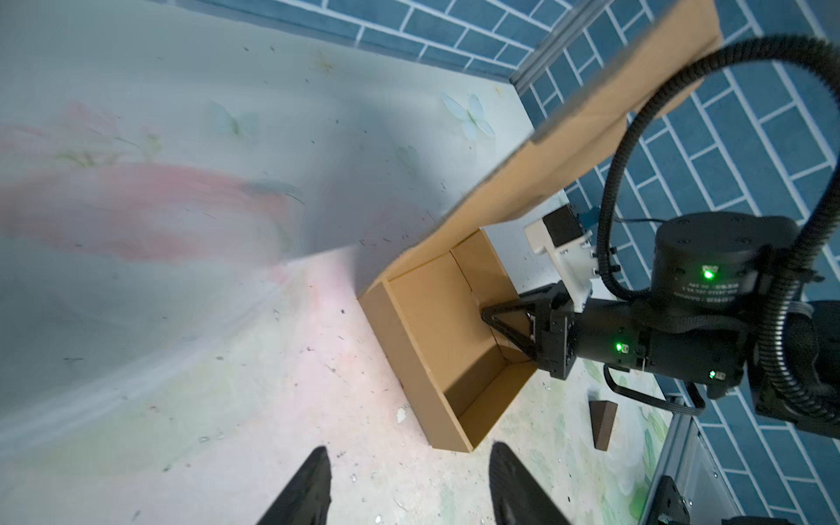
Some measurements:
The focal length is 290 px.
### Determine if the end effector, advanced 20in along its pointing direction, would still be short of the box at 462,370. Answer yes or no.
No.

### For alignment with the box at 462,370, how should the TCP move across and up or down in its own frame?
Right: 0.055m and down: 0.134m.

